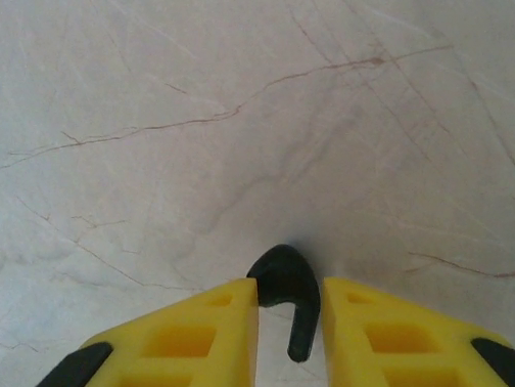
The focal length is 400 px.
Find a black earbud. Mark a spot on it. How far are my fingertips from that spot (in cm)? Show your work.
Where the fingertips would meet: at (289, 298), depth ≈ 9.3 cm
Black earbud: at (286, 271), depth ≈ 9.9 cm
Forward = object depth - fingertip depth = 9.9 - 9.3 = 0.6 cm
Right of the fingertips ≈ -0.1 cm
Down from the fingertips ≈ -0.4 cm
Straight-line distance = sqrt(forward^2 + right^2 + down^2) = sqrt(0.6^2 + (-0.1)^2 + (-0.4)^2) = 0.7 cm
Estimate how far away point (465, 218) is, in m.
0.085
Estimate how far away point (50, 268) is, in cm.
15.4
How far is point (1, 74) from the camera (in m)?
0.132
